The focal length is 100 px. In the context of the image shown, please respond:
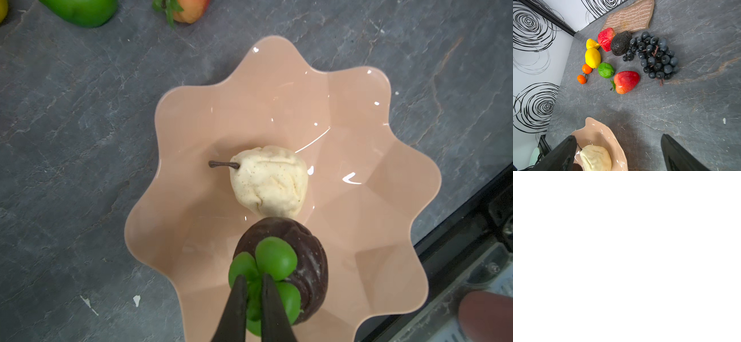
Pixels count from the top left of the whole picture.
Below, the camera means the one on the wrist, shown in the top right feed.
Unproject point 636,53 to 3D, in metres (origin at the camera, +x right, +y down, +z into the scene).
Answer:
(0.024, -0.082, 0.264)

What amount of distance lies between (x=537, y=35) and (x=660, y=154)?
0.848 meters

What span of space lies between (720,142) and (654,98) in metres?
0.124

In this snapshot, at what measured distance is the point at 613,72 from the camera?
320 mm

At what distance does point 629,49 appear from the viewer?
300mm

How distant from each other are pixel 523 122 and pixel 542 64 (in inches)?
13.70

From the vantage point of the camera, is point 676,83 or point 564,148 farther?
point 676,83

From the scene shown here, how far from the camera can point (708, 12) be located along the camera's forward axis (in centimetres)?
22.2

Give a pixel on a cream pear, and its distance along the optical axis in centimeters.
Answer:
(595, 158), 22.4 centimeters

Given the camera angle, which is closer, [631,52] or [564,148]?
[564,148]

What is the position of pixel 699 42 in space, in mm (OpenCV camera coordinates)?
(153, -86, 218)

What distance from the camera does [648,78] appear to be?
10.41 inches

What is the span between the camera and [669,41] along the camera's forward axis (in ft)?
0.838

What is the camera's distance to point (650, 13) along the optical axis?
30.2cm

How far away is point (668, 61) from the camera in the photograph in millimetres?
209

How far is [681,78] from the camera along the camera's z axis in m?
0.220

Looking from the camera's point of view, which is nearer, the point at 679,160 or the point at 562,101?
the point at 679,160

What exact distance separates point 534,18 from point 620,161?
0.853 m
